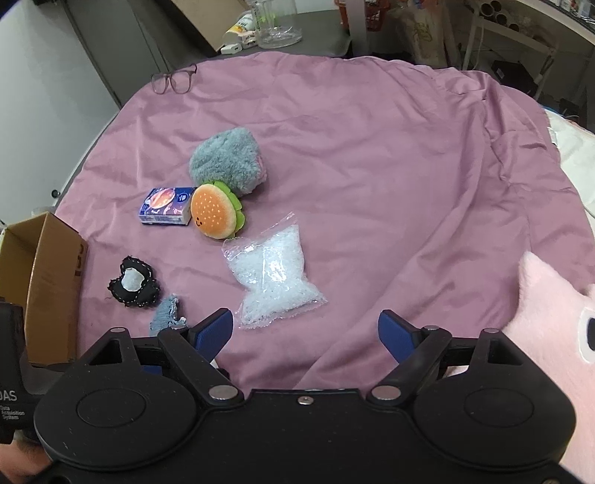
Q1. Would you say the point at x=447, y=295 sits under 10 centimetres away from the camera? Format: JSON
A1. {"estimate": false}

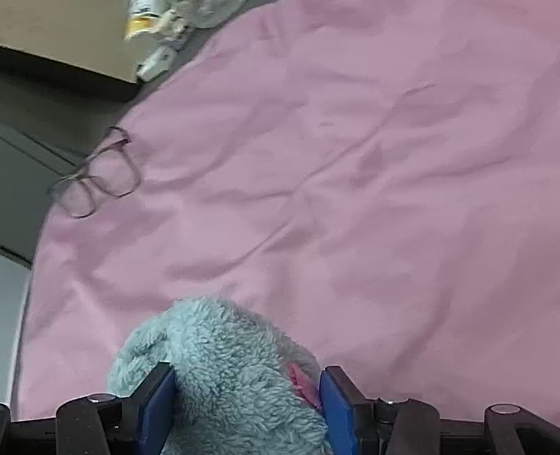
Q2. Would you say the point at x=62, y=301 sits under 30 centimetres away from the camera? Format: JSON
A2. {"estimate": false}

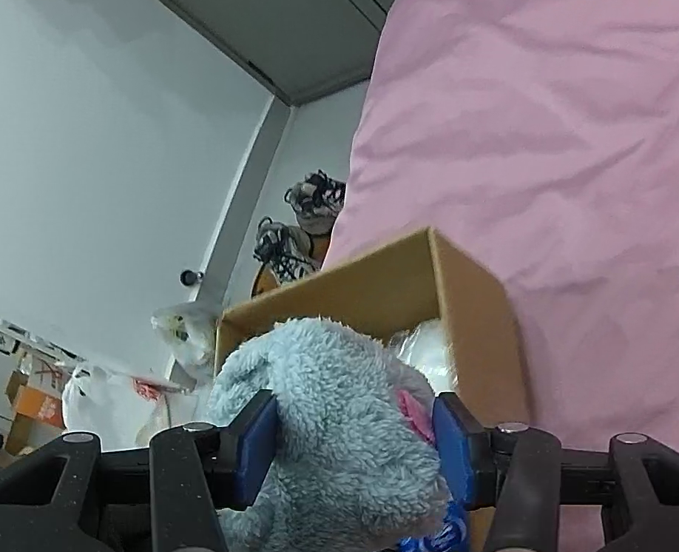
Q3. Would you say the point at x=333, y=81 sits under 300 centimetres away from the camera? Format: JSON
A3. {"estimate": true}

